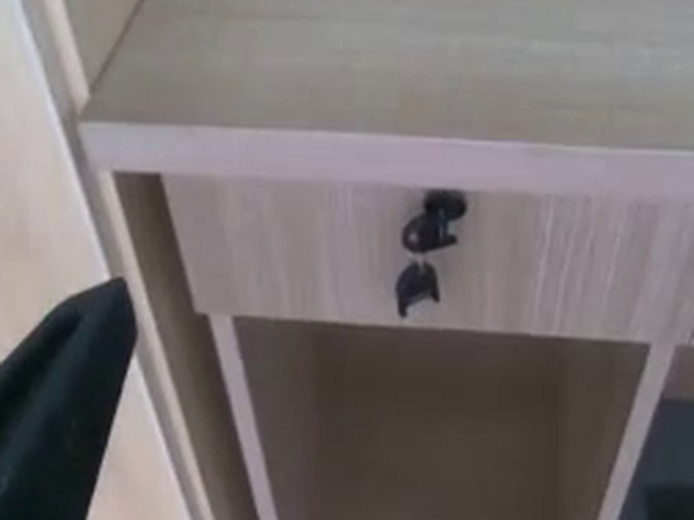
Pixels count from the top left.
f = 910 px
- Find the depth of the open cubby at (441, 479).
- 33.9 in.
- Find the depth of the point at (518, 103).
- 16.2 in.
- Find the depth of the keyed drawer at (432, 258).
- 17.8 in.
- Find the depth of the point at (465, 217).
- 17.1 in.
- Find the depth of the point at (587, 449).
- 27.3 in.
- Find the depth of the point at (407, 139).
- 15.6 in.
